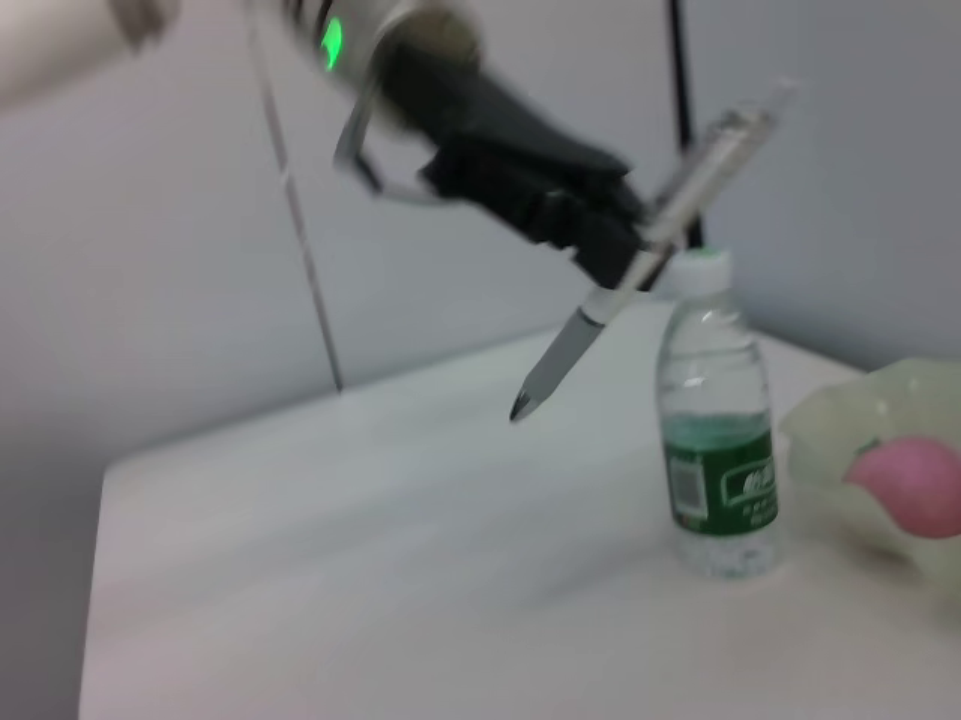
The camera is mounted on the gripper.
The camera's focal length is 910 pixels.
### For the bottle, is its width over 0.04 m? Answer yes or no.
Yes

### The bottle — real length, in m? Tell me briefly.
0.182 m, roughly.

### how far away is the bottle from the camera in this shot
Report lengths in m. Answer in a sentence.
The camera is 0.467 m from the bottle.

